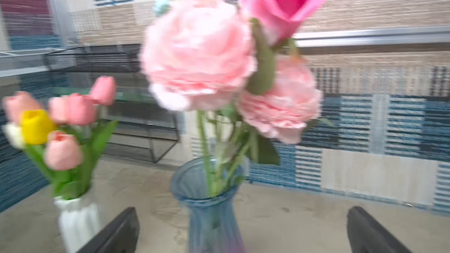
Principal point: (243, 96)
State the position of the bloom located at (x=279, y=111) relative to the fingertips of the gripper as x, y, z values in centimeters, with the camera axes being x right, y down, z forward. 2.8, -3.8, 8.4
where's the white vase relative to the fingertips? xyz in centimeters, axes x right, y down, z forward -26.2, 13.6, 26.2
